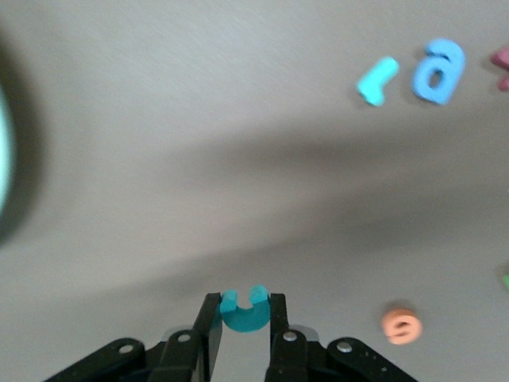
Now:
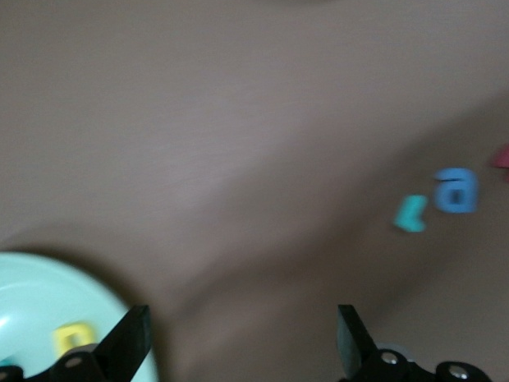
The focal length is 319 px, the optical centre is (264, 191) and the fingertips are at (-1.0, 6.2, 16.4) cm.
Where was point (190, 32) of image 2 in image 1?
out of view
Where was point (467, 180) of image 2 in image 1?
[455, 62]
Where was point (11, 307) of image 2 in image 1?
out of view
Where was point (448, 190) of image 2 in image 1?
[431, 67]
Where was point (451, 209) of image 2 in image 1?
[422, 93]
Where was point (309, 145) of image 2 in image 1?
out of view
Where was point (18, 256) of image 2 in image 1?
out of view
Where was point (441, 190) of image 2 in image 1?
[424, 65]
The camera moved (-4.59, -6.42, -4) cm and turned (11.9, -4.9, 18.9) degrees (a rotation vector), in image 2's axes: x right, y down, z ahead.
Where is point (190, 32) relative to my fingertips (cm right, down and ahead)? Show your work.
Same point in image 1: out of view, so can't triangulate
Depth ≈ 22.5 cm
Right of the camera = (x − centre x) × depth / focal length = (190 − 264) × 22.5 / 319 = -5.2 cm
Down from the camera = (y − centre y) × depth / focal length = (32 − 191) × 22.5 / 319 = -11.2 cm
Offset = (right, down, depth) − fingertips = (-5.2, -11.2, 22.5) − (-1.0, 6.2, 16.4) = (-4.2, -17.4, 6.1) cm
If I closed now, would that point be between the fingertips? no
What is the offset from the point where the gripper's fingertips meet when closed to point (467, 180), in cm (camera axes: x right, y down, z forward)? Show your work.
Same point in image 1: (455, 62)
Lens distortion: small
Corrected for the turn = (455, 62) rotated by (-11.9, 4.9, -18.9) degrees = (435, 73)
Disparity in y = 73 − 180 = -107 px
Pixels from centre = 73 − 191 = -118 px
Depth = (focal length × move down − pixels from centre × move ahead) / disparity = (319 × (-6.42) − (-118) × (-4)) / (-107) = (-2047.98 − 472) / (-107) = -2519.98 / (-107) = 23.6 cm
Right of the camera ≈ 15.2 cm
Down from the camera ≈ -0.9 cm
Offset = (right, down, depth) − fingertips = (15.2, -0.9, 23.6) − (-1.0, 6.2, 16.4) = (16.2, -7.1, 7.2) cm
If I closed now, would that point be between the fingertips? no
